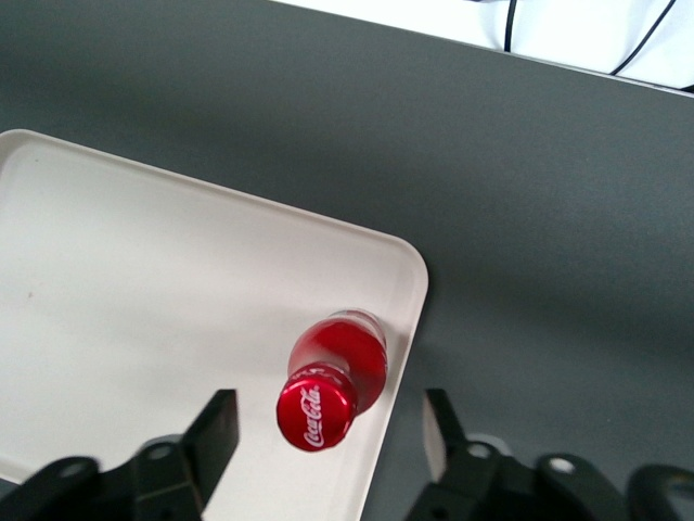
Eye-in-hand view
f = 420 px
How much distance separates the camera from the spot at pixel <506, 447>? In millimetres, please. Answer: 318
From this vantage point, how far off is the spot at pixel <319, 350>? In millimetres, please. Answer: 198
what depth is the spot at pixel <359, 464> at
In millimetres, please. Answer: 320
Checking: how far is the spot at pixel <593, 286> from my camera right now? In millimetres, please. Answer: 322
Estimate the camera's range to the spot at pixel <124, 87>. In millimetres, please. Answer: 347
